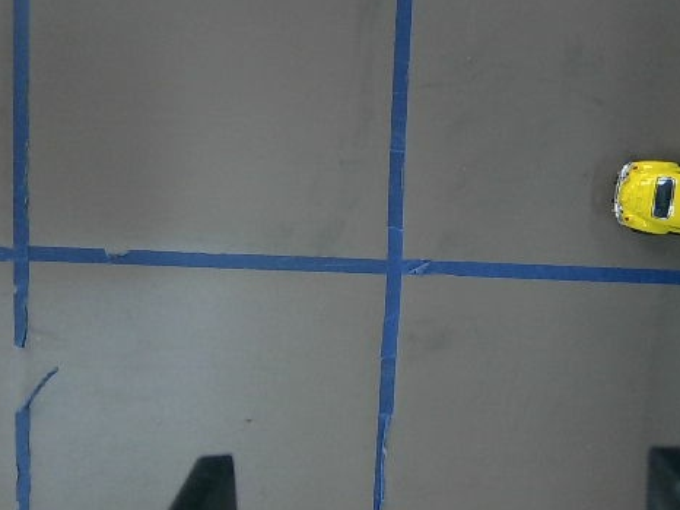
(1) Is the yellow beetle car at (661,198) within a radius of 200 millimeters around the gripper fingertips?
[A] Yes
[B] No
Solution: [B] No
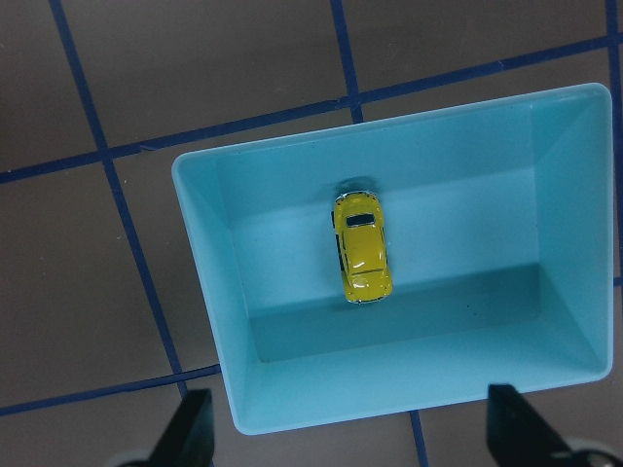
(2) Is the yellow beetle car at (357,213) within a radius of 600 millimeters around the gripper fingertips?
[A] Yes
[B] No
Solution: [A] Yes
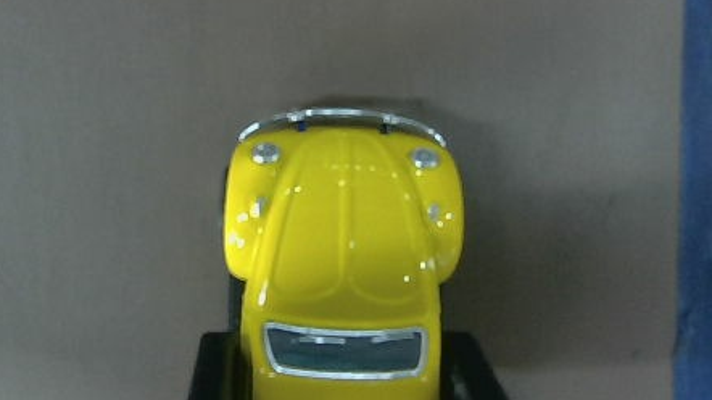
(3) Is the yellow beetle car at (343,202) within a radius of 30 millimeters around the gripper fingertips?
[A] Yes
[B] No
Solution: [B] No
